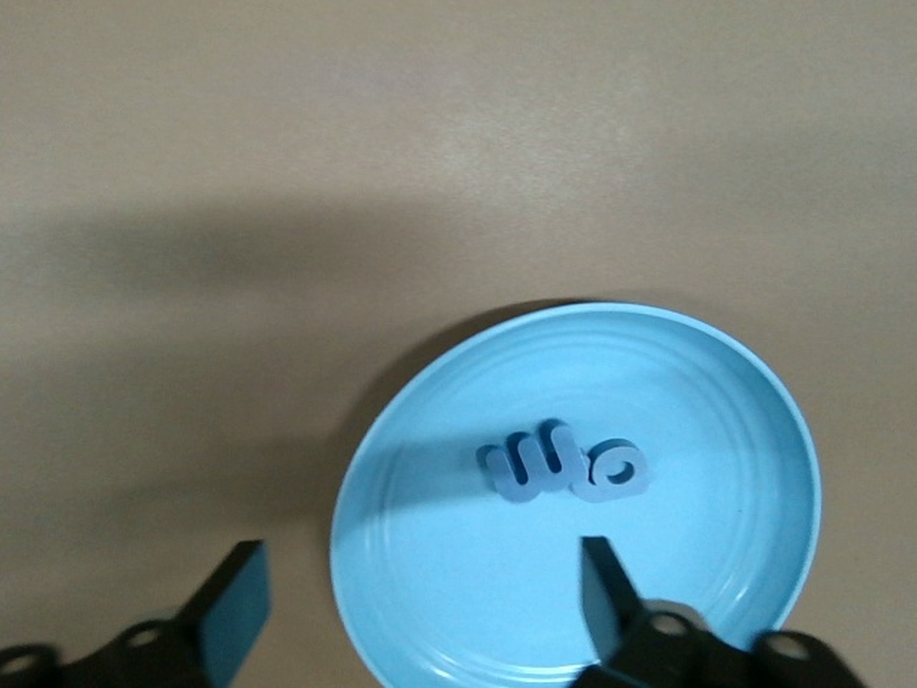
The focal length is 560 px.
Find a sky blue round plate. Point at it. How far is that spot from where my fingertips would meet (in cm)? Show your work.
Where the fingertips would meet: at (424, 548), depth ≈ 16.4 cm
Sky blue round plate: at (456, 576), depth ≈ 23.5 cm
Ahead = object depth - fingertip depth = 23.5 - 16.4 = 7.1 cm
Right of the fingertips ≈ 0.9 cm
Down from the fingertips ≈ 3.8 cm
Total distance = √(ahead² + right² + down²) = √(7.1² + 0.9² + 3.8²) = 8.1 cm
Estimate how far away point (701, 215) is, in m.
0.217
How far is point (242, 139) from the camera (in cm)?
19.3
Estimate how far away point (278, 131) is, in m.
0.194
